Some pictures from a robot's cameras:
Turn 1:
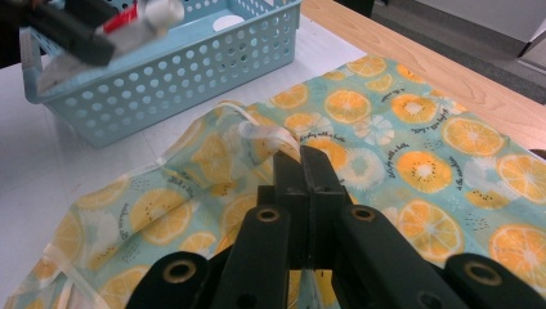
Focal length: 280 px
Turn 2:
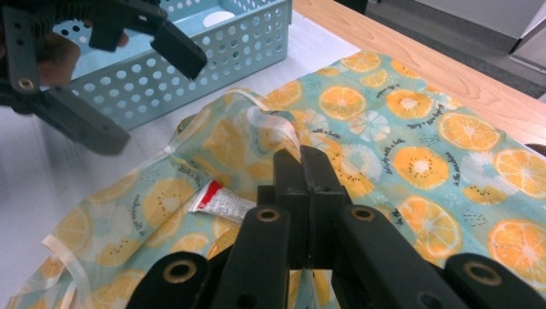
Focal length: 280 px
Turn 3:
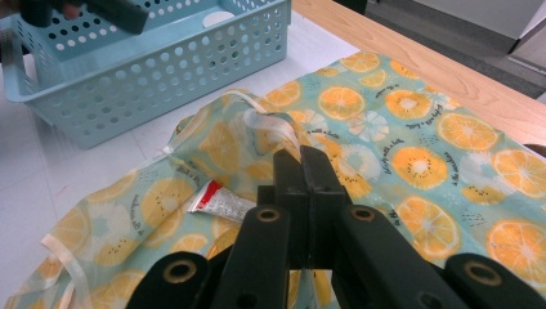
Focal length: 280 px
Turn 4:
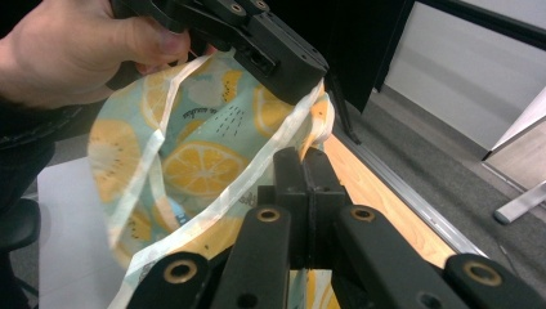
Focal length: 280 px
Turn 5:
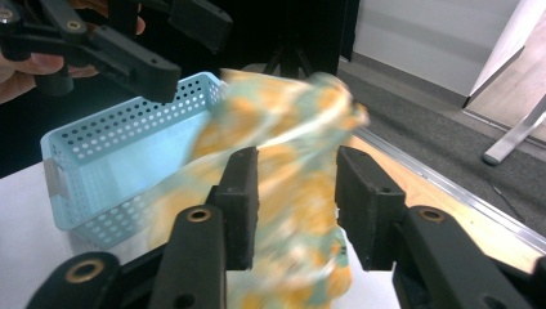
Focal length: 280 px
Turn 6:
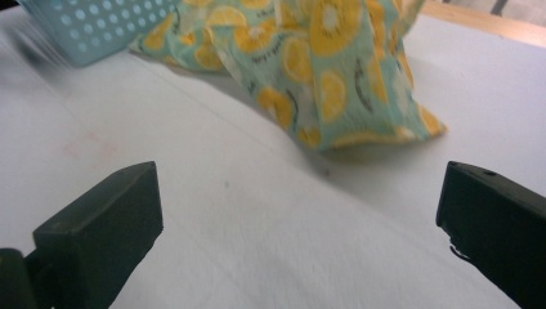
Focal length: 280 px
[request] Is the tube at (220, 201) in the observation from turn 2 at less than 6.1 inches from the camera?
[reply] no
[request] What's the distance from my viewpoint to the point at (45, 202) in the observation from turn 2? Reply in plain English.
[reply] The camera sees the point at (45, 202) in the observation from turn 2 at a depth of 10 inches.
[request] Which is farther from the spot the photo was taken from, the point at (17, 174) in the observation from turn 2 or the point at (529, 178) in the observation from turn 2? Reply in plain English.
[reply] Between the point at (17, 174) in the observation from turn 2 and the point at (529, 178) in the observation from turn 2, the more distant from the lens is the point at (17, 174) in the observation from turn 2.
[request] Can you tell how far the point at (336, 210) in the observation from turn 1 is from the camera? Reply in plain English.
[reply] Relative to the camera, the point at (336, 210) in the observation from turn 1 sits at a depth of 3 inches.
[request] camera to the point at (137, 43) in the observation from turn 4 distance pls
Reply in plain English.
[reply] The point at (137, 43) in the observation from turn 4 lies at roughly 5 inches from the camera.
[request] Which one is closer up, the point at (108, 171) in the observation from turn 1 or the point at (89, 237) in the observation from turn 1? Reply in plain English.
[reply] Between the point at (108, 171) in the observation from turn 1 and the point at (89, 237) in the observation from turn 1, the one more in the foreground is the point at (89, 237) in the observation from turn 1.
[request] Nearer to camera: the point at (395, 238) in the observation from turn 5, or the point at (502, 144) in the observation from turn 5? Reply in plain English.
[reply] Comparing the point at (395, 238) in the observation from turn 5 and the point at (502, 144) in the observation from turn 5, the smaller distance from the camera belongs to the point at (395, 238) in the observation from turn 5.
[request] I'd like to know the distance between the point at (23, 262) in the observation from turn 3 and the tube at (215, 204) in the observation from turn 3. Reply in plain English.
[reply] Between the point at (23, 262) in the observation from turn 3 and the tube at (215, 204) in the observation from turn 3, the distance is 7 inches.
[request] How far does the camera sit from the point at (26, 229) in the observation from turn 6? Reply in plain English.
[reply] The scene depth at the point at (26, 229) in the observation from turn 6 is 8 inches.
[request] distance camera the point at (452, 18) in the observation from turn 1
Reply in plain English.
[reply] The estimated depth of the point at (452, 18) in the observation from turn 1 from the camera is 57 inches.
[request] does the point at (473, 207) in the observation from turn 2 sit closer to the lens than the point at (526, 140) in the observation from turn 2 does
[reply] yes
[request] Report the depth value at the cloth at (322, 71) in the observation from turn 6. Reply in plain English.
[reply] The distance from the camera to the cloth at (322, 71) in the observation from turn 6 is 8 inches.
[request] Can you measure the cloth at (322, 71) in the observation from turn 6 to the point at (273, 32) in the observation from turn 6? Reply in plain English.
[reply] The real-world distance between the cloth at (322, 71) in the observation from turn 6 and the point at (273, 32) in the observation from turn 6 is approximately 3 inches.
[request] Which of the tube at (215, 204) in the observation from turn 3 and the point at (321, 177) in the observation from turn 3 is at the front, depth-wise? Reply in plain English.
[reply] Looking at the tube at (215, 204) in the observation from turn 3 and the point at (321, 177) in the observation from turn 3, what sits nearer the lens is the point at (321, 177) in the observation from turn 3.
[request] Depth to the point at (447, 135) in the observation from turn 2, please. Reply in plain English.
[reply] The camera is separated from the point at (447, 135) in the observation from turn 2 by 11 inches.
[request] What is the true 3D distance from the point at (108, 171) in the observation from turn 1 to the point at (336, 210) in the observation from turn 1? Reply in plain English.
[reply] The segment joining the point at (108, 171) in the observation from turn 1 and the point at (336, 210) in the observation from turn 1 has a length of 11 inches.
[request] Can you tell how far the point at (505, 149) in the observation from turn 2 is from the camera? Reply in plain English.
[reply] The depth of the point at (505, 149) in the observation from turn 2 is 10 inches.
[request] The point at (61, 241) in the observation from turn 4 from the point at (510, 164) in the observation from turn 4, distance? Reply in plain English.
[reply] The point at (510, 164) in the observation from turn 4 lies at a distance from the point at (61, 241) in the observation from turn 4 of about 77 inches.
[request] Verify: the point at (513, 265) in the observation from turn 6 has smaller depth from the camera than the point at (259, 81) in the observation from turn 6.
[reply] yes
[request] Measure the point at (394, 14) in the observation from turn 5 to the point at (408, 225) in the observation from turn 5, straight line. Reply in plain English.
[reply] The 3D distance between the point at (394, 14) in the observation from turn 5 and the point at (408, 225) in the observation from turn 5 comes to 71 inches.
